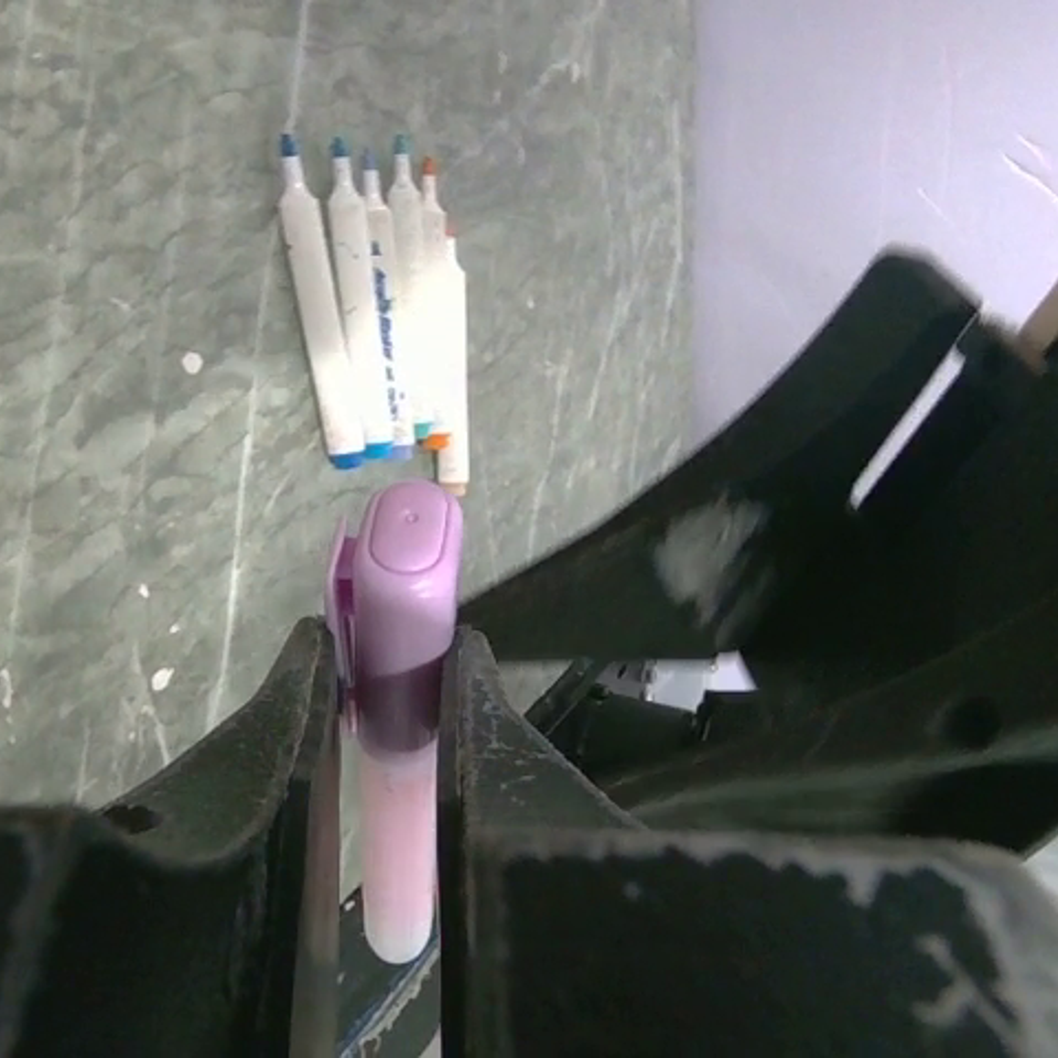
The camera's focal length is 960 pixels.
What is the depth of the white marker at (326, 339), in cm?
31.7
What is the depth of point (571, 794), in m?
0.084
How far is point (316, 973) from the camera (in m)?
0.091
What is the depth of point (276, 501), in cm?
32.1
